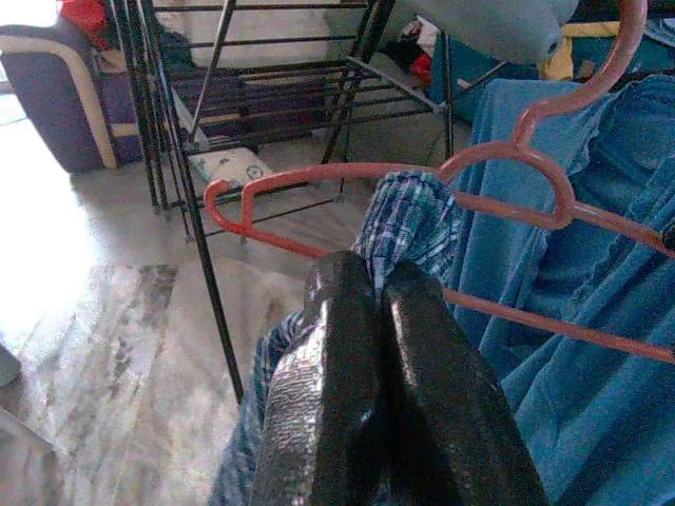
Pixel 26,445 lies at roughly 76.3 centimeters from the camera.
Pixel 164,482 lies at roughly 74.4 centimeters from the camera.
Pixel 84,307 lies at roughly 99.0 centimeters from the camera.
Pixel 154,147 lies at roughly 101.0 centimeters from the camera.
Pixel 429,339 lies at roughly 6.6 centimeters from the camera.
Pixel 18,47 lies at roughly 114.7 centimeters from the camera.
